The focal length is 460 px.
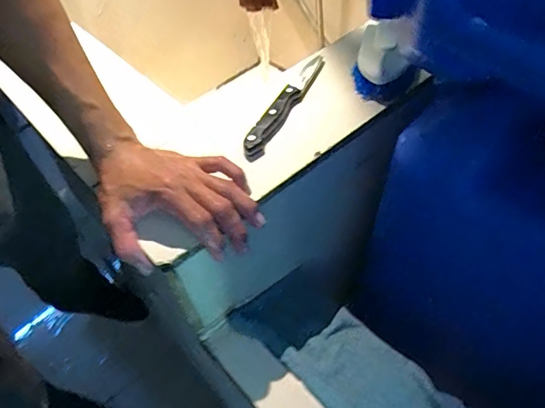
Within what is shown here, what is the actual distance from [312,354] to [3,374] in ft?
1.448

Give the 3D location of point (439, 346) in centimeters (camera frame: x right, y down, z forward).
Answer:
(18.9, 16.1, 51.3)

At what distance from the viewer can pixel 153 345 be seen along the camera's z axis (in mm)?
1349

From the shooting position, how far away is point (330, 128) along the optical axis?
0.659m

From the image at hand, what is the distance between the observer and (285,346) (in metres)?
0.478

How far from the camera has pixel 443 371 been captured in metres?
0.514

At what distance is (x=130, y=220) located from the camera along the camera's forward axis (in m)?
0.399

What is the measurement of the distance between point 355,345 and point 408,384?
6.4 centimetres

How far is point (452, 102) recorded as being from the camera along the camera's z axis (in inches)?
15.10

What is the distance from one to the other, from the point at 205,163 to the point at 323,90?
0.280m

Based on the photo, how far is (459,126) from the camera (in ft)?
1.295

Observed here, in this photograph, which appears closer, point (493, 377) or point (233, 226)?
point (233, 226)

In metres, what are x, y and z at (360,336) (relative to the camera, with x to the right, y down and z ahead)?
(0.096, 0.144, 0.494)

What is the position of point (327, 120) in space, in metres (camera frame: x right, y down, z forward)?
(0.079, -0.121, 0.658)

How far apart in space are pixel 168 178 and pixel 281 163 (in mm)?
371

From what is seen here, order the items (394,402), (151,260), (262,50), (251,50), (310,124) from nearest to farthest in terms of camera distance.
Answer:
(151,260) → (394,402) → (310,124) → (262,50) → (251,50)

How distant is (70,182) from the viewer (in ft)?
2.769

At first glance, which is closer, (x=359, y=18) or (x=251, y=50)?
(x=359, y=18)

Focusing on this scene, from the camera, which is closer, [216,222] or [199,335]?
[216,222]

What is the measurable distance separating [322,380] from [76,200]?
0.611 meters

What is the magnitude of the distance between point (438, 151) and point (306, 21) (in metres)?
0.693

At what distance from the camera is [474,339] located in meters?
0.493

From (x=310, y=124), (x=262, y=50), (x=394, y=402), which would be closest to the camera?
(x=394, y=402)
